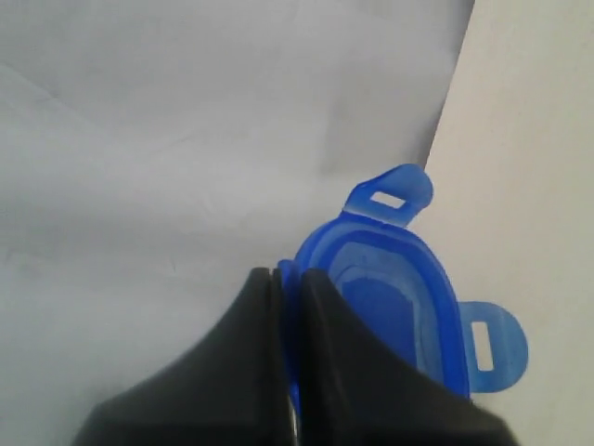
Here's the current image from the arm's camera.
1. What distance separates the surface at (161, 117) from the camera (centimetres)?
45.6 centimetres.
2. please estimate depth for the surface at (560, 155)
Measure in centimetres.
Around 36.6 centimetres.
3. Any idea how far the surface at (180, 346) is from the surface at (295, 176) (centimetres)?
Estimated: 23.4 centimetres.
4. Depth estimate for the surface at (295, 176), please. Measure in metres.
Its depth is about 0.507 metres.
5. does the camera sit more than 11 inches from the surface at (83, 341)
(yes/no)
Yes
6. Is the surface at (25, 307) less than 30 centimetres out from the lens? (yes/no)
No
